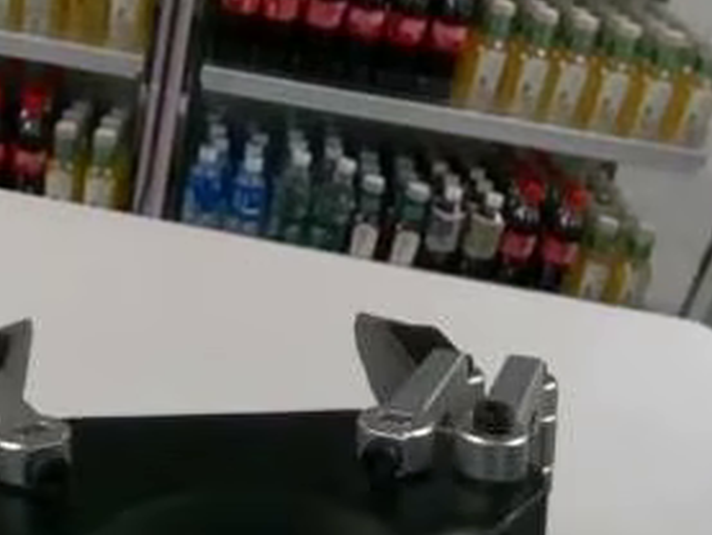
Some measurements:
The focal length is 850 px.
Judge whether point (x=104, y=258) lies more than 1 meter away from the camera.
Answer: No
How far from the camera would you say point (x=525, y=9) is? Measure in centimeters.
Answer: 146.0 centimeters
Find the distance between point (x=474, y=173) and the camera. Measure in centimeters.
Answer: 165.8 centimeters
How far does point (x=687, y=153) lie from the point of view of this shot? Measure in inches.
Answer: 61.1 inches
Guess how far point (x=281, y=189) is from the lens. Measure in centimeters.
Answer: 150.0 centimeters
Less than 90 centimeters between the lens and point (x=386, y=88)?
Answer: No
